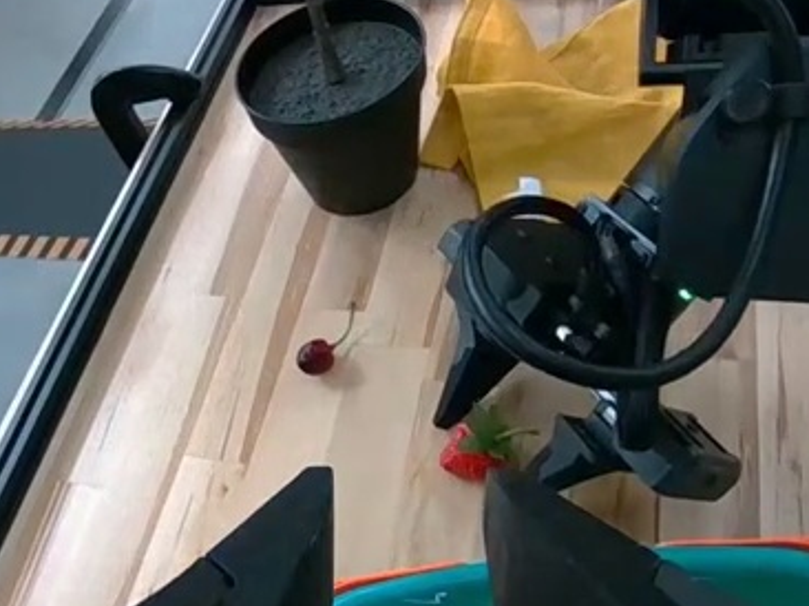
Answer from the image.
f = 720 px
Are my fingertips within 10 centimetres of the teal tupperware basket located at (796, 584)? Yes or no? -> no
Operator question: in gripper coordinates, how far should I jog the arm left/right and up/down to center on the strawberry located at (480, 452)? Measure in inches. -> right: 2.1 inches; down: 4.2 inches
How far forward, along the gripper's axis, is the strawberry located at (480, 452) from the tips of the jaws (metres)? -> around 0.238 metres
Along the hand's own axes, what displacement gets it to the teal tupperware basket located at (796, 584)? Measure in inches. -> right: 5.6 inches; down: 3.7 inches; forward: 4.3 inches
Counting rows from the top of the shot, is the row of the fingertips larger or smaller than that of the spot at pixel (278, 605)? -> smaller
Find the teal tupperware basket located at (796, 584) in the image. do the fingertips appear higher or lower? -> higher
